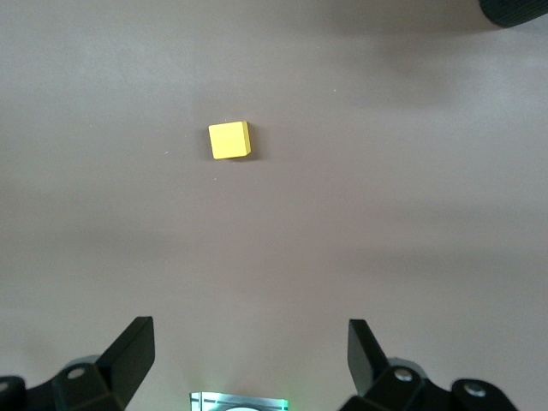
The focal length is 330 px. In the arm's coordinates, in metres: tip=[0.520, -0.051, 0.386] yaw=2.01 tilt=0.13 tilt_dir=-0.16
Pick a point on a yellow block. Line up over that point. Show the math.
Yellow block: at (229, 137)
Where the gripper would land: (285, 189)
Error right in the picture ≈ -0.079 m
Error up in the picture ≈ 0.086 m
Picture right, in the arm's axes = (cos(yaw), sin(yaw)) = (cos(2.01), sin(2.01)) = (-0.425, 0.905)
Picture up, in the arm's axes = (-sin(yaw), cos(yaw)) = (-0.905, -0.425)
Move = error right × picture right + error up × picture up = -0.079 × (-0.425, 0.905) + 0.086 × (-0.905, -0.425) = (-0.044, -0.108) m
New position = tip + move = (0.520, -0.051) + (-0.044, -0.108) = (0.476, -0.159) m
Length of the move = √((-0.044)² + (-0.108)²) = 0.117 m
Lined up before moving (within 0.02 m)? 0.117 ≥ 0.02, so no
